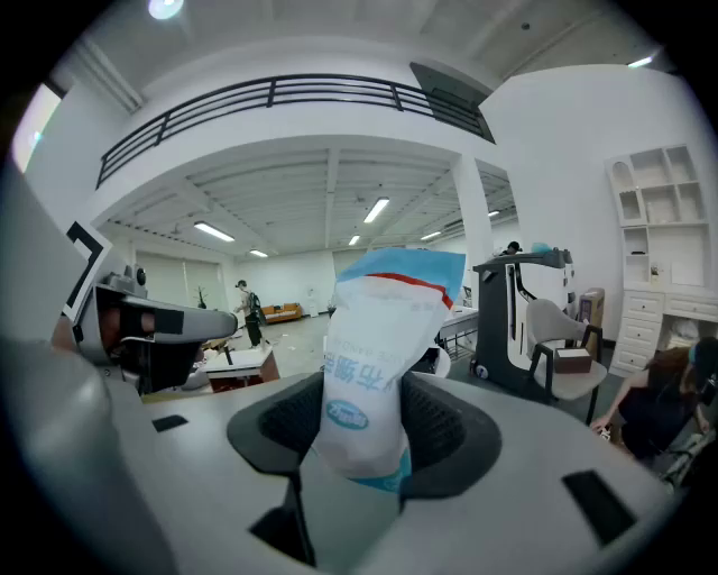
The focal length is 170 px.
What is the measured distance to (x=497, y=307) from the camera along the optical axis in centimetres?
120.3

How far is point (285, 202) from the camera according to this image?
3065 mm

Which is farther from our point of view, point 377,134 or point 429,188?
point 429,188

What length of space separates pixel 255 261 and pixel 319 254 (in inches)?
100.42

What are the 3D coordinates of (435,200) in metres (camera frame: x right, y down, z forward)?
(1.846, -2.243, 3.800)

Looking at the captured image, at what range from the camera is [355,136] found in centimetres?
141.3

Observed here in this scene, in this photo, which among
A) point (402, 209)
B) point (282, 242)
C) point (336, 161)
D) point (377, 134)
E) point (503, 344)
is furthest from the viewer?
point (282, 242)

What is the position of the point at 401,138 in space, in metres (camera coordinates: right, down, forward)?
(0.425, -1.655, 1.482)

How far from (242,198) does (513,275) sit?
12.848 feet

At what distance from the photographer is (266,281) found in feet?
20.148

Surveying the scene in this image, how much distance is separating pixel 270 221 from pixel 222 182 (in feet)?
6.348

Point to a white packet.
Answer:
(377, 371)

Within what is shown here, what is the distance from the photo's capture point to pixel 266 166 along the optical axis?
1.896 metres

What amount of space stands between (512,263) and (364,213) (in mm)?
3958

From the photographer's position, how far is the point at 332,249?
21.815ft

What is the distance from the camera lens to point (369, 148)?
5.351 feet

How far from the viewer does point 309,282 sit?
21.410 ft

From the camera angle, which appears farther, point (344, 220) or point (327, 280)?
point (327, 280)
